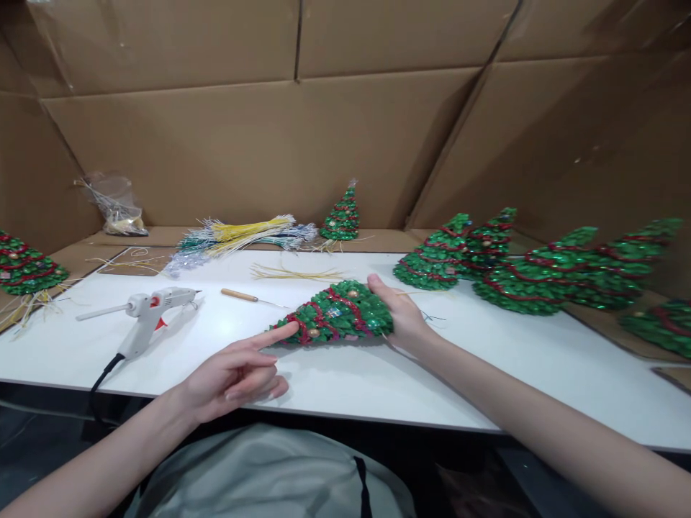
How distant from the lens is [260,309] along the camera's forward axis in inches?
13.80

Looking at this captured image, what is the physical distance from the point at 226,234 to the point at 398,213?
487 mm

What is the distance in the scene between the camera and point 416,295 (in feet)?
1.610

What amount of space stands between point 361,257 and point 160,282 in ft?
1.477

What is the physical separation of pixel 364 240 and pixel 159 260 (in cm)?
53.1

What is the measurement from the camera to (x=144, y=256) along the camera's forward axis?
0.408 meters

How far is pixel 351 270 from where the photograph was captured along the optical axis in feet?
1.703

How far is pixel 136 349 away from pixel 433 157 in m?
0.779

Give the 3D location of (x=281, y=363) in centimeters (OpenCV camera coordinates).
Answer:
(-7.5, 17.5, 27.8)

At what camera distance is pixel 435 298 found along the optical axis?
485mm

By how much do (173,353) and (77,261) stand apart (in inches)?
16.34

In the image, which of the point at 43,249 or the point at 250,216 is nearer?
the point at 43,249

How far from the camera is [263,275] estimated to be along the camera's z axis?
17.26 inches

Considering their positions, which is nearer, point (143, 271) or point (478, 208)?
point (143, 271)

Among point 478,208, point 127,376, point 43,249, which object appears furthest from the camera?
point 478,208

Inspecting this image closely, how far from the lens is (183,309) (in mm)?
308

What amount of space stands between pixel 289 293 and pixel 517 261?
1.158 ft

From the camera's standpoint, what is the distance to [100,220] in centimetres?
46.9

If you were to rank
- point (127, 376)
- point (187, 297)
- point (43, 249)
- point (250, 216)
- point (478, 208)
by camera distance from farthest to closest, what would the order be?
point (250, 216) > point (478, 208) > point (43, 249) > point (187, 297) > point (127, 376)

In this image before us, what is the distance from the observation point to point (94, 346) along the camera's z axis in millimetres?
219

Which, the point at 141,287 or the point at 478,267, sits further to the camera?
the point at 478,267

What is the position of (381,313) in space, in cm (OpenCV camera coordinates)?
(3.8, 8.4, 30.5)

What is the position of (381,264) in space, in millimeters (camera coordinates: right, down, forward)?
(71, 16, 566)
